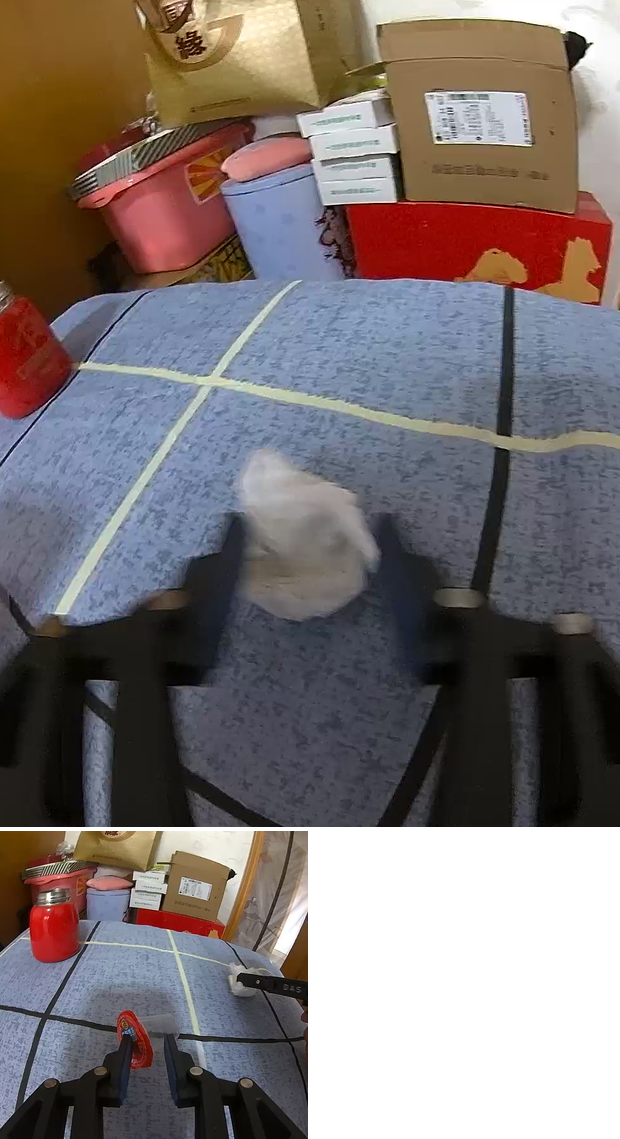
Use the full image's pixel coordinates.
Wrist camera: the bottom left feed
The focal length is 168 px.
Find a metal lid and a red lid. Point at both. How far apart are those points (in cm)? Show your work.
Metal lid: at (53, 897), depth ~ 17.4 cm
Red lid: at (136, 1044), depth ~ 11.6 cm
Difference in the image plane ~ 21.0 cm
Depth difference = 17.4 - 11.6 = 5.8 cm
Total distance = sqrt(difference in the image plane**2 + depth difference**2) = sqrt(21.0**2 + 5.8**2) = 21.8 cm
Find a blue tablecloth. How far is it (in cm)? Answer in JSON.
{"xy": [124, 974], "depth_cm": 21.7}
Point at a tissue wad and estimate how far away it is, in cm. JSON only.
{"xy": [241, 989], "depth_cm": 21.8}
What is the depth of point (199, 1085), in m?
0.068
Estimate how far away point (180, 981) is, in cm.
22.5
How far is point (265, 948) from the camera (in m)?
1.128
